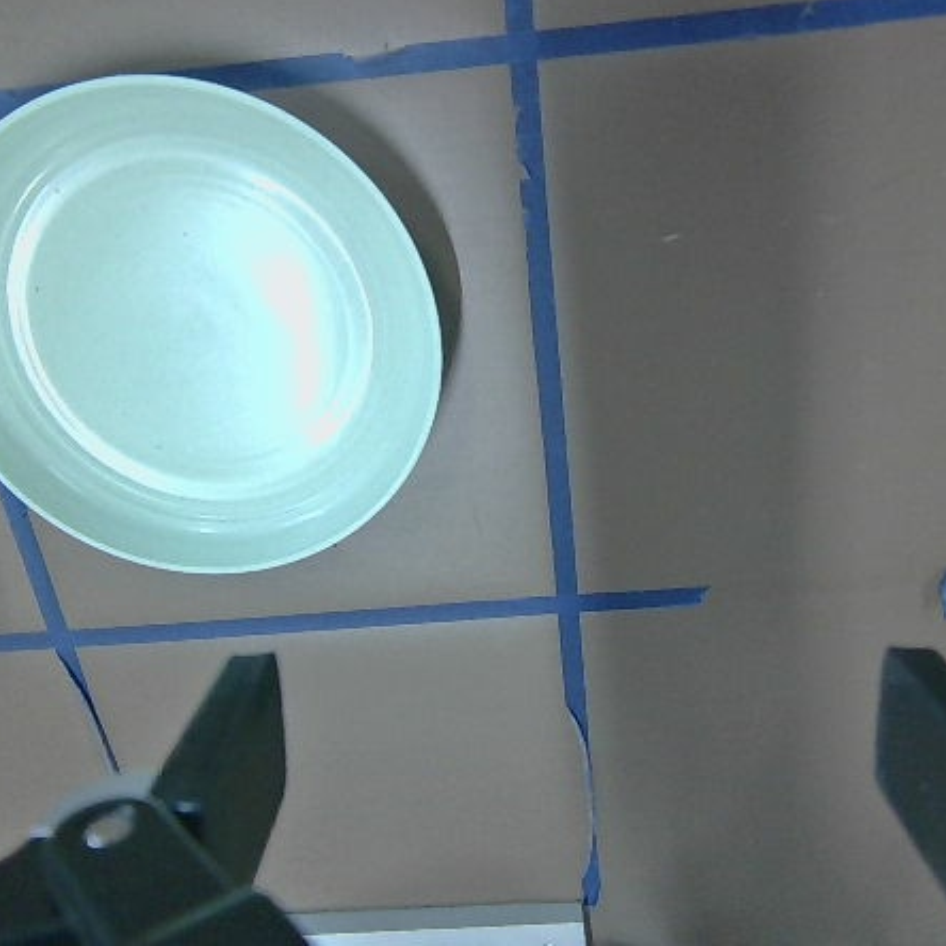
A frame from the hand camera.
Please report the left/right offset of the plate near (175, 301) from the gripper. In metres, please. 0.145 to the left
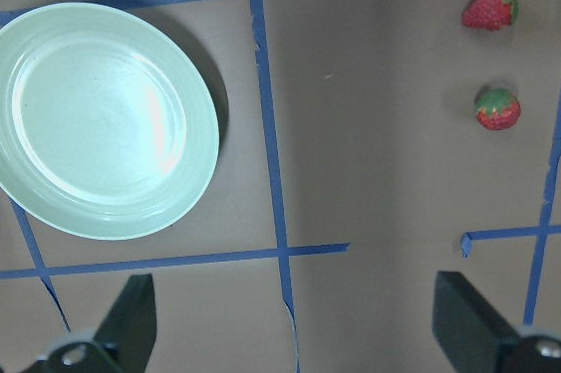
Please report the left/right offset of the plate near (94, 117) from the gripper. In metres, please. 0.152 to the left
